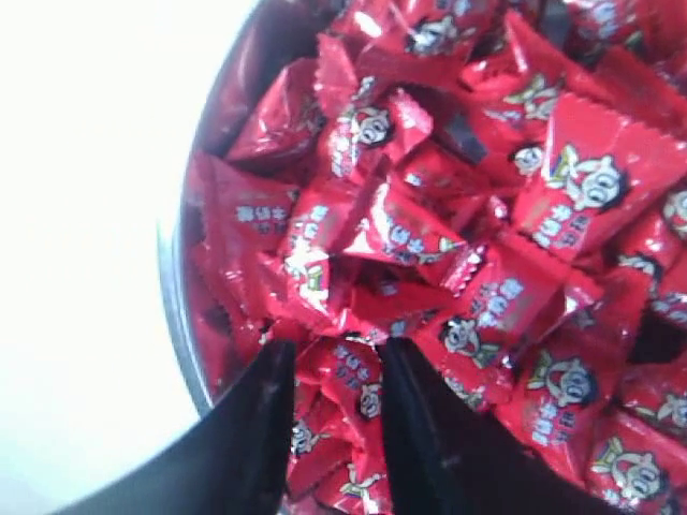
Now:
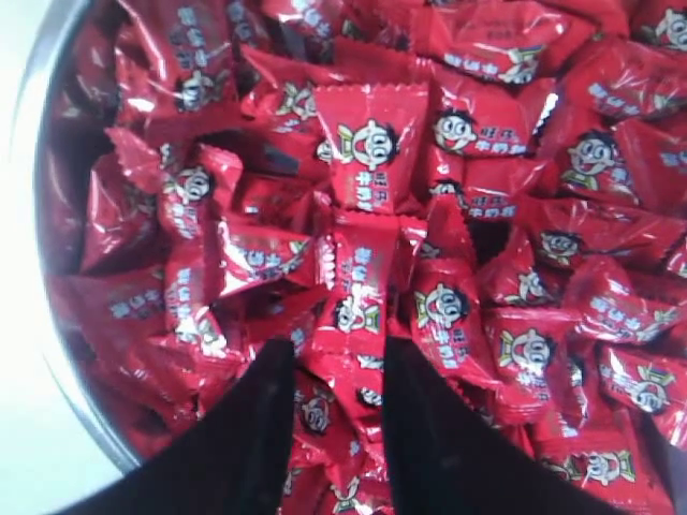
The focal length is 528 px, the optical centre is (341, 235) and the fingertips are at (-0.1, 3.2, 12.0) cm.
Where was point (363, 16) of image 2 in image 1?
[659, 36]
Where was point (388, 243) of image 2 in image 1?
[545, 289]
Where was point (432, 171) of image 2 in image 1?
[637, 238]
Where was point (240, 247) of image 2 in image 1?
[390, 216]
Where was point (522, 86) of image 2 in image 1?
out of view
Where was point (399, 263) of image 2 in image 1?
[543, 314]
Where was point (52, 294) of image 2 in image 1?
[192, 166]
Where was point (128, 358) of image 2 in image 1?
[231, 262]
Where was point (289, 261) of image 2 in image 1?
[430, 254]
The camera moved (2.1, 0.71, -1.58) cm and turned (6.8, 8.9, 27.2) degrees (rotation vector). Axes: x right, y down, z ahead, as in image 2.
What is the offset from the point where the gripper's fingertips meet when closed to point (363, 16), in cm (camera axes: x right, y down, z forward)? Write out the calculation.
Match in image 1: (659, 36)
Lens distortion: small
Without the rotation = (659, 36) rotated by (-6.8, -8.9, -27.2) degrees = (451, 22)
Parallax in x = 451 - 363 = 88 px
Pixels from centre = 451 - 341 = 110 px
Depth = (focal length * move right - pixels from centre * move ahead) / parallax = (528 * 2.1 - 110 * (-1.58)) / 88 = (1108.8 - (-173.8)) / 88 = 1282.6 / 88 = 14.6 cm
Right of the camera = (x - centre x) * depth / focal length = (363 - 341) * 14.6 / 528 = 0.6 cm
Down from the camera = (y - centre y) * depth / focal length = (16 - 235) * 14.6 / 528 = -6.1 cm
Offset = (right, down, depth) - fingertips = (0.6, -6.1, 14.6) - (-0.1, 3.2, 12.0) = (0.7, -9.3, 2.6) cm
Would closing now pinch that exact spot? no
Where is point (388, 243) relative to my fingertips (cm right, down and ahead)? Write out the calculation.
Match in image 1: (545, 289)
Lens distortion: small
Without the rotation = (545, 289) rotated by (-6.8, -8.9, -27.2) degrees = (476, 269)
Parallax in x = 476 - 388 = 88 px
Pixels from centre = 476 - 341 = 135 px
Depth = (focal length * move right - pixels from centre * move ahead) / parallax = (528 * 2.1 - 135 * (-1.58)) / 88 = (1108.8 - (-213.3)) / 88 = 1322.1 / 88 = 15.0 cm
Right of the camera = (x - centre x) * depth / focal length = (388 - 341) * 15.0 / 528 = 1.3 cm
Down from the camera = (y - centre y) * depth / focal length = (243 - 235) * 15.0 / 528 = 0.2 cm
Offset = (right, down, depth) - fingertips = (1.3, 0.2, 15.0) - (-0.1, 3.2, 12.0) = (1.4, -3.0, 3.0) cm
Would closing now pinch that exact spot? no
